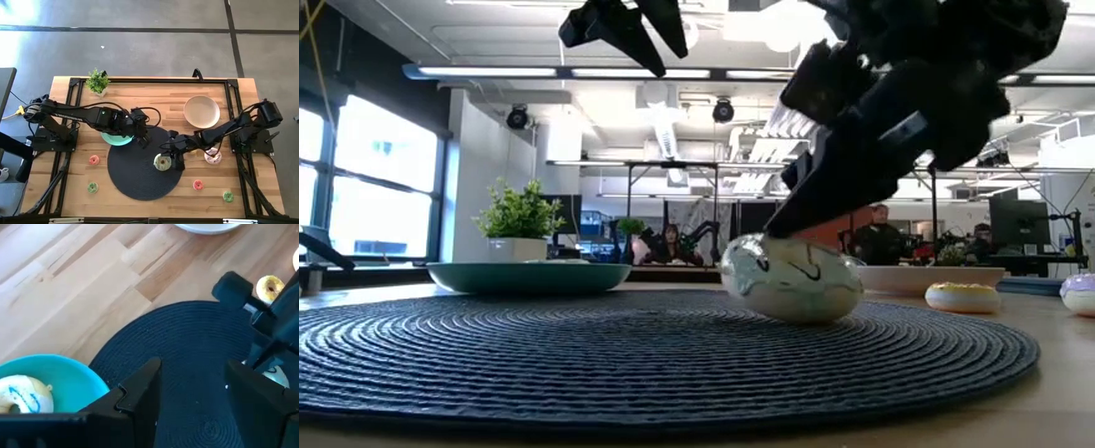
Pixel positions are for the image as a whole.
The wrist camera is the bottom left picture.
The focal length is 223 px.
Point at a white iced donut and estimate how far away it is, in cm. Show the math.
Pixel: (12, 396)
Endpoints: (12, 375), (12, 406)
Apparent size = 406 - 375 = 31 px
Real size ≈ 3.7 cm
Depth = focal length * real size / apparent size = 223 * 3.7 / 31 = 26.6 cm
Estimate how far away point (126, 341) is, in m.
0.33
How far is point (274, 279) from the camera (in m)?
0.38
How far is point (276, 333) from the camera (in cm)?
21.1
